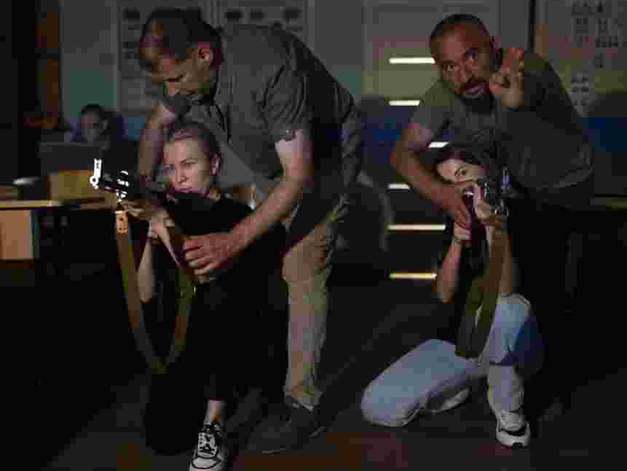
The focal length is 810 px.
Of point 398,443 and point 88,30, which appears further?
point 88,30

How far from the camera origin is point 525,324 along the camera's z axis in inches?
87.4

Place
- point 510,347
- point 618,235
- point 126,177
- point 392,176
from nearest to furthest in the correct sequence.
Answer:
point 126,177 < point 510,347 < point 618,235 < point 392,176

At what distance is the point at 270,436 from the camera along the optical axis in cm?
220

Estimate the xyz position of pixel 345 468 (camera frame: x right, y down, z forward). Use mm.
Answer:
(81, 587, 2051)

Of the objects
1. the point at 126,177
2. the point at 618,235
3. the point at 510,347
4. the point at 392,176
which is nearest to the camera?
the point at 126,177

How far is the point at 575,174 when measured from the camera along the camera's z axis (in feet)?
8.73

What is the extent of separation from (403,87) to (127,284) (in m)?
3.94

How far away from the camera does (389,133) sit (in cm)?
560

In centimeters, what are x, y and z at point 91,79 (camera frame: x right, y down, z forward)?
(-157, -110, 575)

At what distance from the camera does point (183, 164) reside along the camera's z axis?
215 cm

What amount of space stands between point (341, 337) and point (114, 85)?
296 cm

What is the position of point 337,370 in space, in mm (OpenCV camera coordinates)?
(92, 514, 3113)

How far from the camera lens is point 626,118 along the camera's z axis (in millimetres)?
5559

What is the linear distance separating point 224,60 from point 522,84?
0.89 meters

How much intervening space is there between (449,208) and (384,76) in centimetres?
359

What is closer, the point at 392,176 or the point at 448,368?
the point at 448,368

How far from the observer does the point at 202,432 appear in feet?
6.73

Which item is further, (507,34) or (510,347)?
(507,34)

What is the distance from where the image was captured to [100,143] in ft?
17.3

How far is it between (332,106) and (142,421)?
1.08 meters

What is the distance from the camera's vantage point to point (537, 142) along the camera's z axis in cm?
257

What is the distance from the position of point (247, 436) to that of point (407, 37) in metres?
3.92
